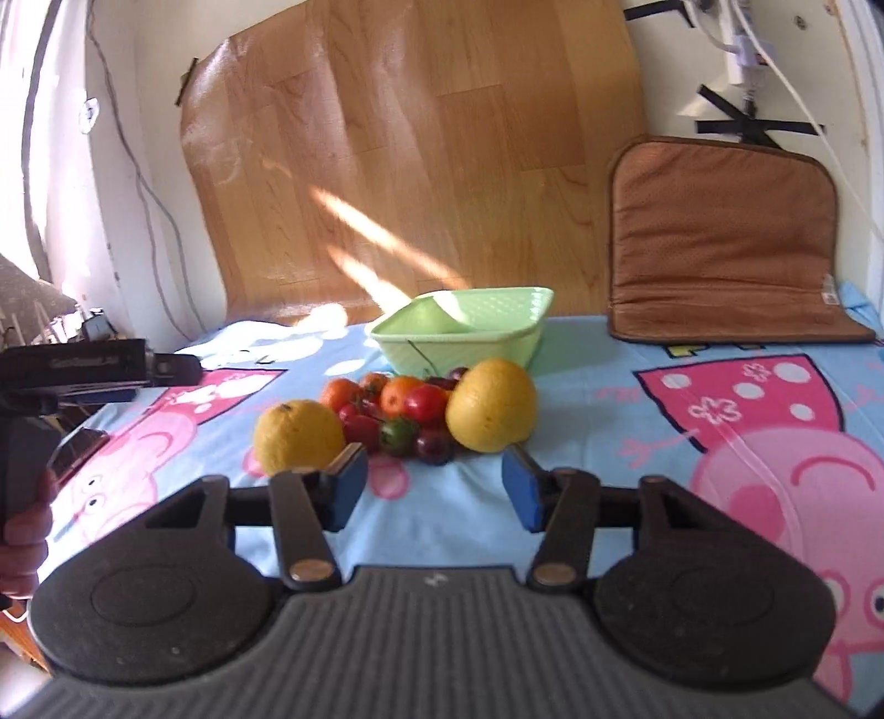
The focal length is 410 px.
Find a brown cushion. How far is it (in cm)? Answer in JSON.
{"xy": [722, 233], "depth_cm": 43.1}
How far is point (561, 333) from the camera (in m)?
0.474
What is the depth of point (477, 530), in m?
0.222
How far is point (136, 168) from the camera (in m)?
0.639
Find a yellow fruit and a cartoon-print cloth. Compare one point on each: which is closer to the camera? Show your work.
Yellow fruit: at (492, 408), depth ≈ 26.1 cm
Cartoon-print cloth: at (774, 435), depth ≈ 21.9 cm
Comparison: 21.9 < 26.1
Closer: cartoon-print cloth
